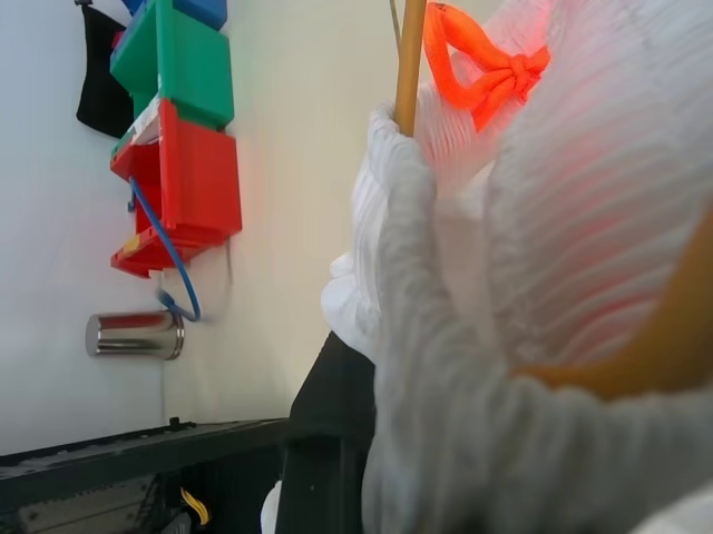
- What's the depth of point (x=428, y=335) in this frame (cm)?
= 8.3
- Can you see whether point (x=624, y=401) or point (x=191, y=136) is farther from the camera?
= point (x=191, y=136)
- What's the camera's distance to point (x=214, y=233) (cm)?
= 41.5
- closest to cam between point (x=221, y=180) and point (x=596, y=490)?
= point (x=596, y=490)
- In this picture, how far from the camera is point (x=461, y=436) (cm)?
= 6.9
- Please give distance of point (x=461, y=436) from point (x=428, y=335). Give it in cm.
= 2.0
